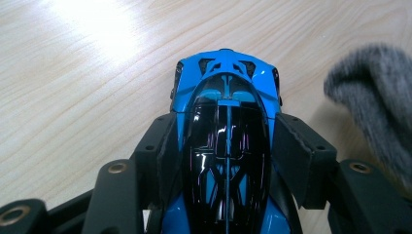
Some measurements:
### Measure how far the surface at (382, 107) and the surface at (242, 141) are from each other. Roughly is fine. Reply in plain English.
I get 7 centimetres.

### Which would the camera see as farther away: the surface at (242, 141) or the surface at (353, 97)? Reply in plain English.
The surface at (353, 97) is farther.

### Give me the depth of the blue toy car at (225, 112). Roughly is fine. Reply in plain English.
About 9 centimetres.

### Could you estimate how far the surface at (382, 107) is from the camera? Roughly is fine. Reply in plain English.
The camera is 10 centimetres from the surface at (382, 107).

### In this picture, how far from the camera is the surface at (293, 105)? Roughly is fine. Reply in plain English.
Estimated at 15 centimetres.

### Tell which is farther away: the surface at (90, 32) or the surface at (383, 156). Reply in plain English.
the surface at (90, 32)

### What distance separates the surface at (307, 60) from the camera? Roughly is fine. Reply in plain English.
About 18 centimetres from the camera.

